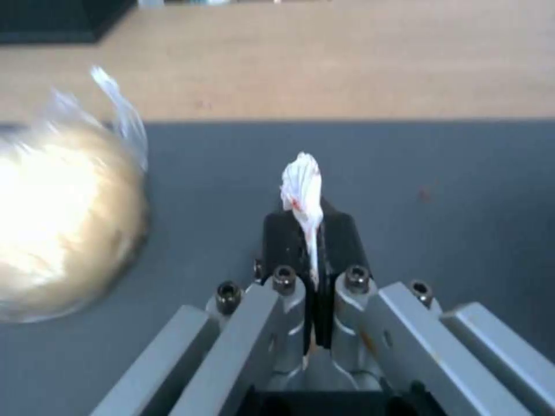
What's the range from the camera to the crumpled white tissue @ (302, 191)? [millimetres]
125 millimetres
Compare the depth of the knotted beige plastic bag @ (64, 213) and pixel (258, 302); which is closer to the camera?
pixel (258, 302)
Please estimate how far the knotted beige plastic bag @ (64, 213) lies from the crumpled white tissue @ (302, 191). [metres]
0.108 metres
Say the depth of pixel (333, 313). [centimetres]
9.6 centimetres
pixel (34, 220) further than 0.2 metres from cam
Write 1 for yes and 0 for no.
0
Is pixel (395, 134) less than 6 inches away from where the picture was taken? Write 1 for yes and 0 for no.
0
